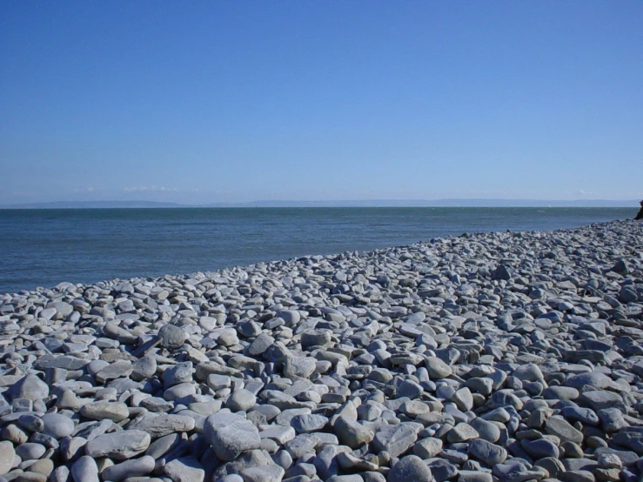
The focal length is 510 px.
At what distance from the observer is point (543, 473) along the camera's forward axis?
83.1 inches

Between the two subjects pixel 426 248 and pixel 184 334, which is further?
pixel 426 248

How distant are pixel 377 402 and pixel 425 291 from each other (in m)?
2.89

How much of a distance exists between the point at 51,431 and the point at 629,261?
7797mm

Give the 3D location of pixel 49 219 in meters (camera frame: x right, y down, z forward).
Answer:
(-24.27, -1.90, 45.19)

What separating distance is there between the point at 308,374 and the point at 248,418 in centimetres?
65

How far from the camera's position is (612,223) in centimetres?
1867

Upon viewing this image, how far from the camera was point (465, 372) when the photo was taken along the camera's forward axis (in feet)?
10.4

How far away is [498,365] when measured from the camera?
10.7 ft

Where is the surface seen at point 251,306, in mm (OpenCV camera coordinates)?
(-627, 592, 4570)

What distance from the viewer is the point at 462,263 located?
743 cm

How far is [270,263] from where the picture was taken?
9148mm

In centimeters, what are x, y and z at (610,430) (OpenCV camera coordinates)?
(140, 92, 246)

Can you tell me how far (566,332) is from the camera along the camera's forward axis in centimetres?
415

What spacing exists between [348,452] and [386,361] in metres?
1.18

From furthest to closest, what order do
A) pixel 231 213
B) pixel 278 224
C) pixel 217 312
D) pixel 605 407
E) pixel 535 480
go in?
1. pixel 231 213
2. pixel 278 224
3. pixel 217 312
4. pixel 605 407
5. pixel 535 480

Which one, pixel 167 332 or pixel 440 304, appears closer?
pixel 167 332

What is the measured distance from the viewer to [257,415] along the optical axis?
252 cm

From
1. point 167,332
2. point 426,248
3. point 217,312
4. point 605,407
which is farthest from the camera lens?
point 426,248

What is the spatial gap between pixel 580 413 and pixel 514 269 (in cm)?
451

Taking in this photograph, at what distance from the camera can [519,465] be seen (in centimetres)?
215

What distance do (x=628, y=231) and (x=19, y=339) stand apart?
14383mm

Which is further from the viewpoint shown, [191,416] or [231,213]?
[231,213]
